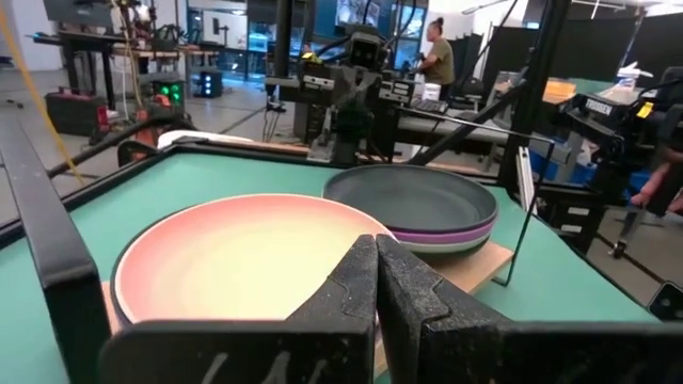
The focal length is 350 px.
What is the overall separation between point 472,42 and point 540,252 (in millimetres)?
3577

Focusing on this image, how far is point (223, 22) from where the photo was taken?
166.42 inches

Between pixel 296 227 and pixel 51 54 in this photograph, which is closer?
pixel 296 227

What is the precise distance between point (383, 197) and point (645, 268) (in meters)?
2.60

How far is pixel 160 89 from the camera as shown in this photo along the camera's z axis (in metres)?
3.54

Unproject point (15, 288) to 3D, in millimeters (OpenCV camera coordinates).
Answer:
(-305, 87, 317)

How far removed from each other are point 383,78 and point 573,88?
7.618 ft

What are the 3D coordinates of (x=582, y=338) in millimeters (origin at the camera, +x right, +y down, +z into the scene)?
(24, 14, 34)

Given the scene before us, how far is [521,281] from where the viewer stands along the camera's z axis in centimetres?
42.4

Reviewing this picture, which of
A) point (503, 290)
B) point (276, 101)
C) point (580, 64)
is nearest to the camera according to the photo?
point (503, 290)

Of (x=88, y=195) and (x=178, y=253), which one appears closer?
(x=178, y=253)

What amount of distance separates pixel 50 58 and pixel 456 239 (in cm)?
547.8

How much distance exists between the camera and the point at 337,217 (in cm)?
30.5

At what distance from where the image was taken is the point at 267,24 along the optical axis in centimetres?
417.0

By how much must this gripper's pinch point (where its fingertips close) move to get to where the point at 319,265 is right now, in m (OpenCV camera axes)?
(-0.030, 0.037, 0.165)

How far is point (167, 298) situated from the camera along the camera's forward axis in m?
0.22

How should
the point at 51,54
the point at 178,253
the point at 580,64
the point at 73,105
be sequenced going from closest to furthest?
1. the point at 178,253
2. the point at 580,64
3. the point at 73,105
4. the point at 51,54

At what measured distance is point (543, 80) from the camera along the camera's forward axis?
682mm

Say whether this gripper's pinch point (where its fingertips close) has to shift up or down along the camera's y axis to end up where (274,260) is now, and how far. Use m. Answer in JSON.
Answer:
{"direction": "down", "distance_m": 0.034}

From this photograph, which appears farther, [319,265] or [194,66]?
[194,66]

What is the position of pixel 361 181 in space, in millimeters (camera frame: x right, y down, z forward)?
(21, -16, 435)

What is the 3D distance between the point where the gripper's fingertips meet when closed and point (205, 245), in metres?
0.20

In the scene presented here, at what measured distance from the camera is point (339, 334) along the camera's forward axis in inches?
1.35

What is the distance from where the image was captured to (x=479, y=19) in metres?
3.59

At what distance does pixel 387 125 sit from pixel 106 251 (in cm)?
79.8

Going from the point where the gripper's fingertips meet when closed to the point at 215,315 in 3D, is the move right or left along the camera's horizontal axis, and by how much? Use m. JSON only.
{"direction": "left", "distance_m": 0.094}

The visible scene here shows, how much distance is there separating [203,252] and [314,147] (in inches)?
21.58
